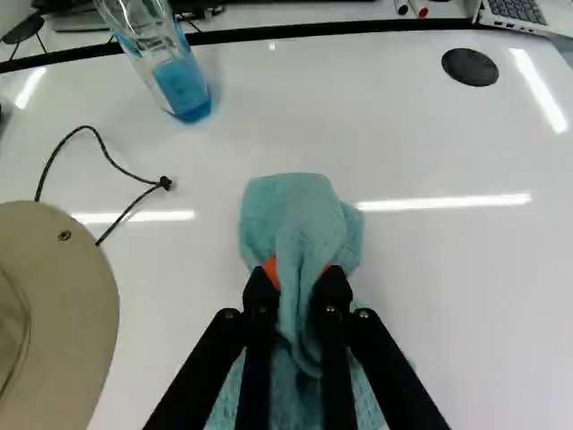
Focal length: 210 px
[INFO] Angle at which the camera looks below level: 68 deg
